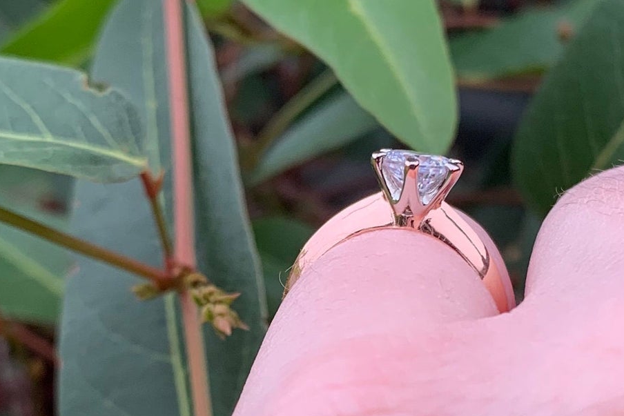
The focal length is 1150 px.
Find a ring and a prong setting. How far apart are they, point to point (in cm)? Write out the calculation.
Ring: at (415, 214), depth ≈ 9.9 cm
Prong setting: at (415, 183), depth ≈ 9.9 cm
Difference across the image ≈ 0.3 cm
Depth difference = 9.9 - 9.9 = 0.0 cm
Distance = √(difference across the image² + depth difference²) = √(0.3² + 0.0²) = 0.3 cm
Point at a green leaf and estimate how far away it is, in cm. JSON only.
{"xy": [148, 346], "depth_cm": 12.2}
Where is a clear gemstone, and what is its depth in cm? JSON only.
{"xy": [426, 174], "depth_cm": 9.9}
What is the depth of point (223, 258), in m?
0.117
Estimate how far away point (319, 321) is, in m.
0.088
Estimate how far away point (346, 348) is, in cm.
8.4
